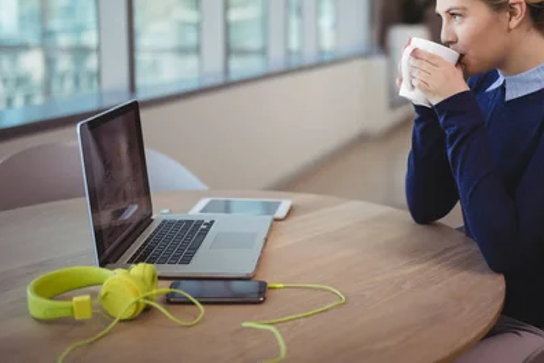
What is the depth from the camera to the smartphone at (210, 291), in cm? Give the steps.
Edges: (167, 293), (266, 292)
True size across the view ≈ 16.9 cm
Size in the image = √((266 - 167)² + (293 - 292)²) = 99 px
Focal length ≈ 730 px
Distance from the camera = focal length × true size / size in the image = 730 × 16.9 / 99 = 124.6 cm
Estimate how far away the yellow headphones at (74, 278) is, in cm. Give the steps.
Edges: (26, 296), (157, 289)
True size across the view ≈ 20.9 cm
Size in the image = √((157 - 26)² + (296 - 289)²) = 131 px
Distance from the camera = focal length × true size / size in the image = 730 × 20.9 / 131 = 116.5 cm
